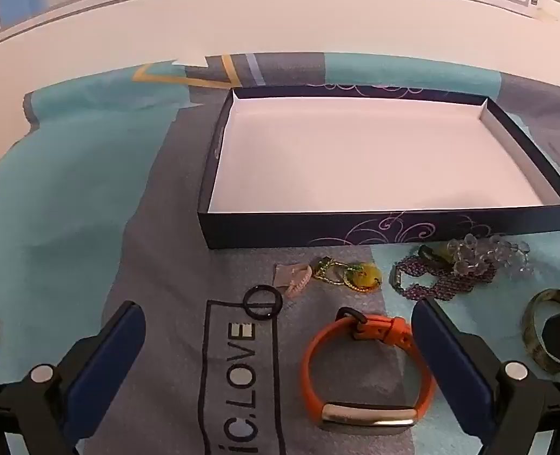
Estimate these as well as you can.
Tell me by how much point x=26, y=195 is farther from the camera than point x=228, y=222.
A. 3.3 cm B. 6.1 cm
B. 6.1 cm
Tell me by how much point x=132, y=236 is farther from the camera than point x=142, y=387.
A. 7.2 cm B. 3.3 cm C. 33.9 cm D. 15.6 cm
A. 7.2 cm
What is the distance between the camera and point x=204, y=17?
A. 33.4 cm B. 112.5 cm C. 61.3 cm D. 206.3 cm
A. 33.4 cm
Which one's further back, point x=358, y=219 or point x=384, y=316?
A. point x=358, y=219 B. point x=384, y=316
A. point x=358, y=219
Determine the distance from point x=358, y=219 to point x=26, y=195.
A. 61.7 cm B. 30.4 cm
B. 30.4 cm
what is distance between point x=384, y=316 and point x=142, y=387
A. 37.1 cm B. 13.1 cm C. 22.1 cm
B. 13.1 cm
